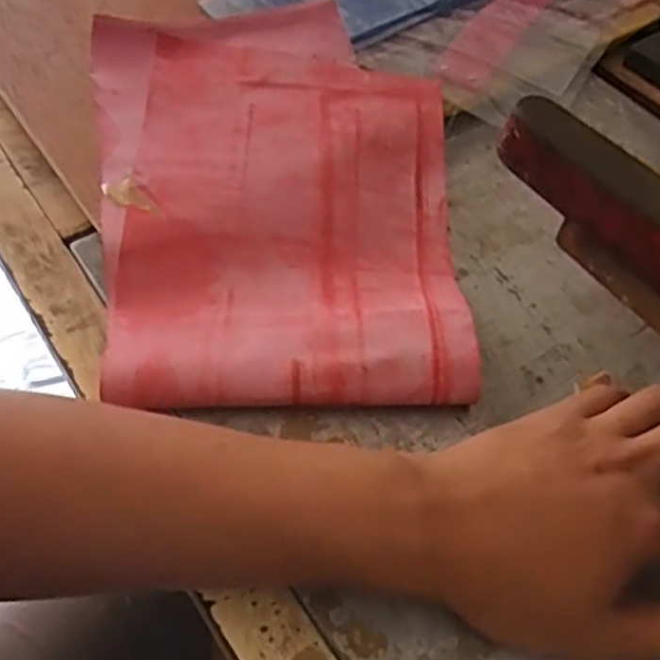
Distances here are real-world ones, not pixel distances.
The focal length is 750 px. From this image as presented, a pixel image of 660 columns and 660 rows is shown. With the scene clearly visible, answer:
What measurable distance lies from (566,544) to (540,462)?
0.034 meters

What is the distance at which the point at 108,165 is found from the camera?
1.462 feet

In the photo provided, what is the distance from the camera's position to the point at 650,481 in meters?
0.320

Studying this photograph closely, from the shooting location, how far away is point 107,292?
15.55 inches

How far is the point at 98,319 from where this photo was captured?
40.2cm

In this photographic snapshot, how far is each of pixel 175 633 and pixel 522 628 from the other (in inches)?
11.86

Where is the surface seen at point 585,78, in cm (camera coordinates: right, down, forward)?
(18.5, -18.3, 55.1)

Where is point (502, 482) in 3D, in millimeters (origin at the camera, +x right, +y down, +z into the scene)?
(69, 62, 309)

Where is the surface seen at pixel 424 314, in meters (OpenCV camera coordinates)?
(0.049, -0.008, 0.396)

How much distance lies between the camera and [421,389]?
0.372m

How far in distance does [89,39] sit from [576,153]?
0.347 m

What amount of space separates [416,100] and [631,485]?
0.976 ft

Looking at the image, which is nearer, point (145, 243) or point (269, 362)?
point (269, 362)

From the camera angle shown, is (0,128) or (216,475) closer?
(216,475)

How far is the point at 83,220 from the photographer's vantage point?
43.7 cm

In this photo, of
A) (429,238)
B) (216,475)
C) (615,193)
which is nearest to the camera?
(216,475)

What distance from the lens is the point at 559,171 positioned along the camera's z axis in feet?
1.155

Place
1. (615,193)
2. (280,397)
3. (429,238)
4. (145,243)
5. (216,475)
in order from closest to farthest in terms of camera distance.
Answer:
1. (216,475)
2. (615,193)
3. (280,397)
4. (145,243)
5. (429,238)

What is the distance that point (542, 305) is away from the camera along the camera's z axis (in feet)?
1.428

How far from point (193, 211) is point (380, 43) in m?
0.217

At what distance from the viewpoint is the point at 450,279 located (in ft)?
1.423

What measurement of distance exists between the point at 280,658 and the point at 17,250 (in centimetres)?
27.0

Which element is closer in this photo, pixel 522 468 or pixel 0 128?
pixel 522 468
